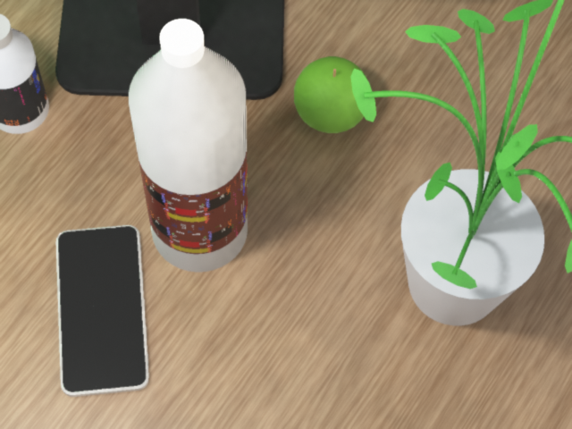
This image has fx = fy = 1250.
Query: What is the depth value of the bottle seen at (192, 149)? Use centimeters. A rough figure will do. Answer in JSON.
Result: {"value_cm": 92}
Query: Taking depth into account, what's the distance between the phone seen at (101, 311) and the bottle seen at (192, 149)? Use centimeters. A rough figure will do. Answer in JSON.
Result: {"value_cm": 24}
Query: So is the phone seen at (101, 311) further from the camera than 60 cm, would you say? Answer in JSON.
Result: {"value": true}
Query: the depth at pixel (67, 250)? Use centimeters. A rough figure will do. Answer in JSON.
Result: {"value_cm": 113}
